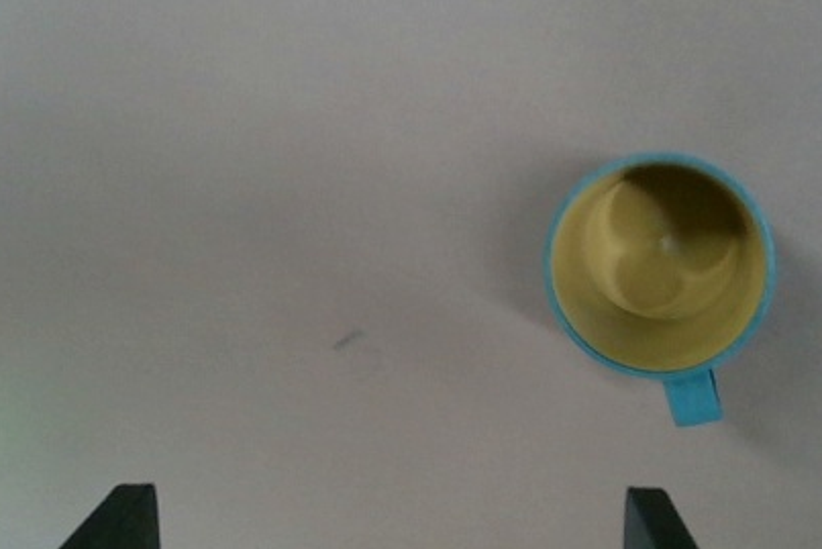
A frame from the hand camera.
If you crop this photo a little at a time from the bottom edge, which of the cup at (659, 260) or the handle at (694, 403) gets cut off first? the handle
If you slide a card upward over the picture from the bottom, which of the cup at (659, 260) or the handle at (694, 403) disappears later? the cup
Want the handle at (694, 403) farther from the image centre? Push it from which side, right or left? left
